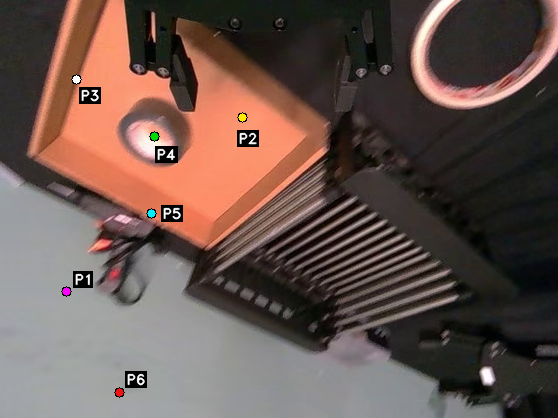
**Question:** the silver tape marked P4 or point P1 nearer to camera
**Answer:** silver tape marked P4

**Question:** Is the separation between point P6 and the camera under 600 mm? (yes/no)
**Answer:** Yes

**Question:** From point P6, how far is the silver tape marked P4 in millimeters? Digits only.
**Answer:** 282

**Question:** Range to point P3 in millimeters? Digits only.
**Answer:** 297

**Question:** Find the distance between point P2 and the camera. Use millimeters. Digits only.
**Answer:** 309

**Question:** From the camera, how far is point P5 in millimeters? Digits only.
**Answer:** 375

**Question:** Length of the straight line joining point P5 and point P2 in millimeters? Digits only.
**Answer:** 153

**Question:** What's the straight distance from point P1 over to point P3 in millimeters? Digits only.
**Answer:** 236

